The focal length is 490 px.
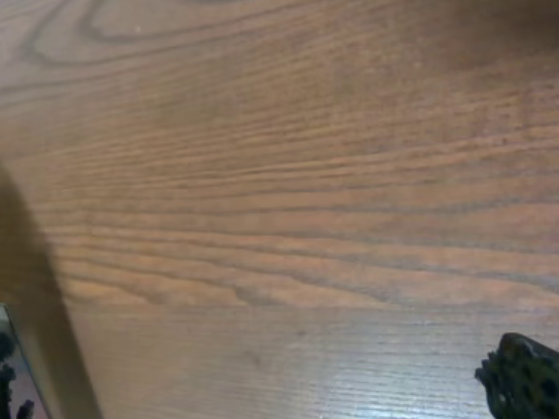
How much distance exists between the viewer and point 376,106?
29.7 centimetres

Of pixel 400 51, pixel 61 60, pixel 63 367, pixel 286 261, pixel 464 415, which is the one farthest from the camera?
pixel 61 60

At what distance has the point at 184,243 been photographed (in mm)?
353

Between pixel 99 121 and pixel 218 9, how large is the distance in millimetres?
140

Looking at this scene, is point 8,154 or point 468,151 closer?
point 468,151

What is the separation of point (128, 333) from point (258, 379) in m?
0.119

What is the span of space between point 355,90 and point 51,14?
1.062 feet

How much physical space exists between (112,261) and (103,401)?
11.4 centimetres

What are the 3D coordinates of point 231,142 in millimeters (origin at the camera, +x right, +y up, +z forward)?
(-34, 47, 341)

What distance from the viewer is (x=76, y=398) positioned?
15.41 inches

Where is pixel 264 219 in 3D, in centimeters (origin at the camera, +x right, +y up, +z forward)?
(-1.1, -0.7, 32.4)

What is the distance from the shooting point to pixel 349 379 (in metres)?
0.290

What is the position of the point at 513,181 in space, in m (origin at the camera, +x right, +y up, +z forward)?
(0.119, 0.014, 0.261)

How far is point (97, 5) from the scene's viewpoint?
1.370ft

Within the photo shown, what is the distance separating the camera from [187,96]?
1.191 feet

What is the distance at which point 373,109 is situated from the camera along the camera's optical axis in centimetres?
29.8

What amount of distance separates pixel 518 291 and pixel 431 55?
136mm

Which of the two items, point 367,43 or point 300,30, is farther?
point 300,30

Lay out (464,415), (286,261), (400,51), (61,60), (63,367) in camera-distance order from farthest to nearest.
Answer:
(61,60) → (63,367) → (286,261) → (400,51) → (464,415)

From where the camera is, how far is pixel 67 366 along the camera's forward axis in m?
0.399

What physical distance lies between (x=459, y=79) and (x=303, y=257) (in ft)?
0.445

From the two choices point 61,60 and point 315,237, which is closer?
point 315,237

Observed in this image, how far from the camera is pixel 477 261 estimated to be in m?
0.265
